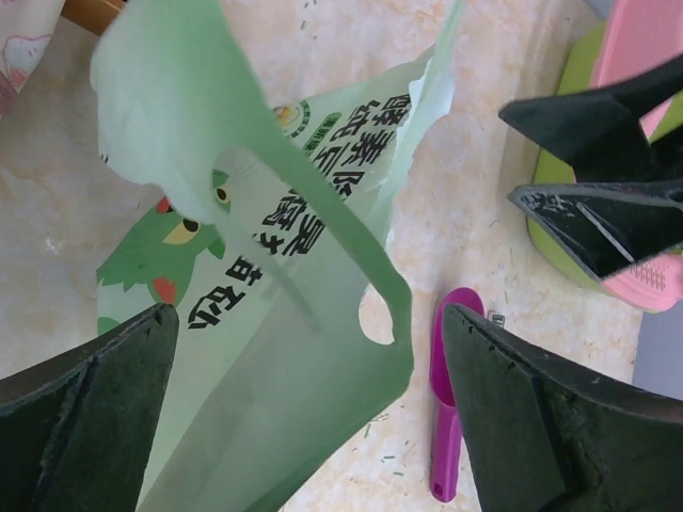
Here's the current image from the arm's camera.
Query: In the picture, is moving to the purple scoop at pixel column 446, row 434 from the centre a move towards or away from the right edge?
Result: Towards.
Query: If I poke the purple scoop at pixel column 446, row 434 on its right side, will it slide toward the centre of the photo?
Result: Yes.
